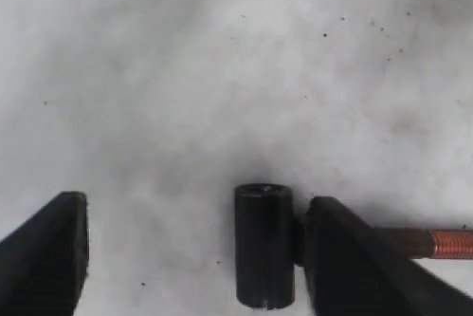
Operator: How broad is the black cylinder? (Unit: centimetres) Just the number.
Robot: 1.8
Operator: How far from the copper threaded bolt shaft near x=445, y=245 is the black cylinder near x=263, y=205? (Unit: centimetres) Just the number.
Robot: 7.1
Operator: Looking at this picture, how long is the black cylinder? (Unit: centimetres) Just the number.
Robot: 3.7
Operator: Find the depth of the copper threaded bolt shaft. (Unit: centimetres) Just the number.
Robot: 16.2
